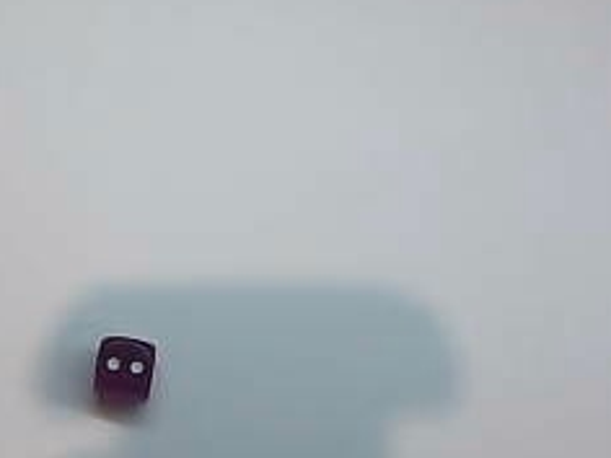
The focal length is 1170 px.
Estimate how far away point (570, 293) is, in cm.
26.5
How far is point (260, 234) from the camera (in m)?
0.27
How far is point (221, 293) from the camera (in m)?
0.26
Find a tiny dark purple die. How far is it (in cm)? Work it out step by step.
Location: (125, 366)
Endpoints: (124, 337), (124, 404)
Apparent size = 404 - 337 = 67 px
Actual size ~ 1.5 cm
Distance from the camera = focal length * actual size / apparent size = 1170 * 1.5 / 67 = 26.2 cm
